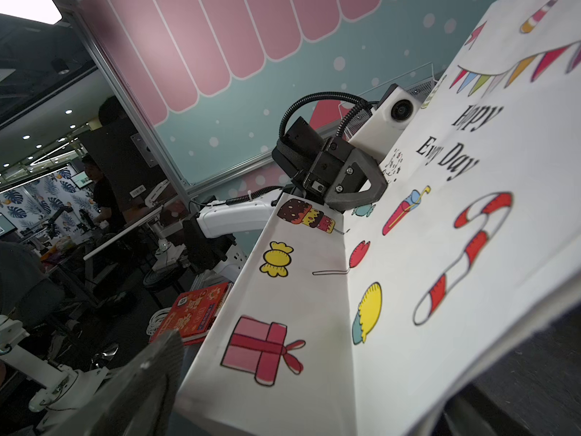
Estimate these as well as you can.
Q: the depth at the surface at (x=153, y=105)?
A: 68.5 cm or so.
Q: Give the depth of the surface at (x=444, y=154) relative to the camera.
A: About 13.0 cm.
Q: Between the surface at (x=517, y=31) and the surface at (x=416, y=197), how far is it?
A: Best guess: 9.3 cm.
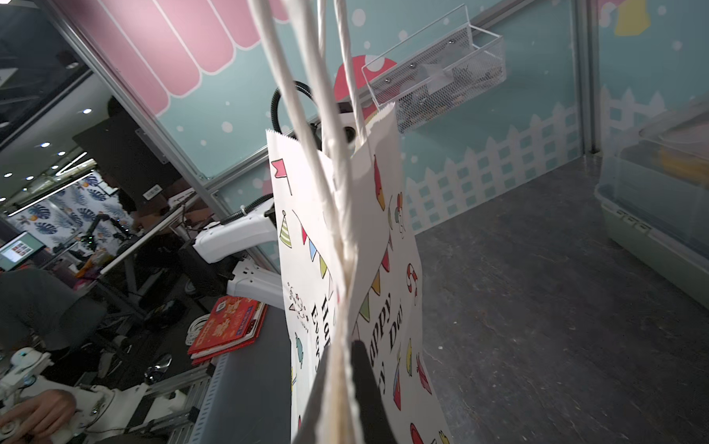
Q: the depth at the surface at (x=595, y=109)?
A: 70.0 cm or so.
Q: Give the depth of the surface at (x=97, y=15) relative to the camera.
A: About 54.9 cm.
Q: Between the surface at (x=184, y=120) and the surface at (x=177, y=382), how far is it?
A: Best guess: 73.7 cm.
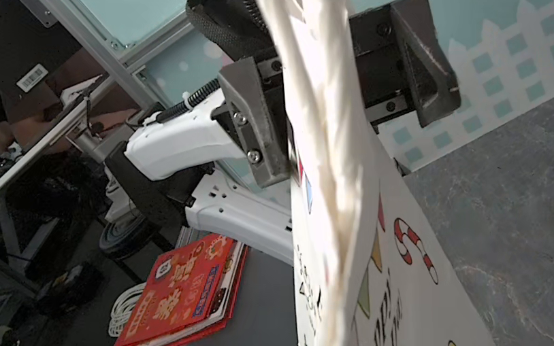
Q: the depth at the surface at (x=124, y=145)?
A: 54.6 cm or so.
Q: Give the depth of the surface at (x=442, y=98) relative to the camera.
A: About 25.2 cm.
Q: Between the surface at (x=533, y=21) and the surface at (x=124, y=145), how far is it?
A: Best guess: 63.2 cm.
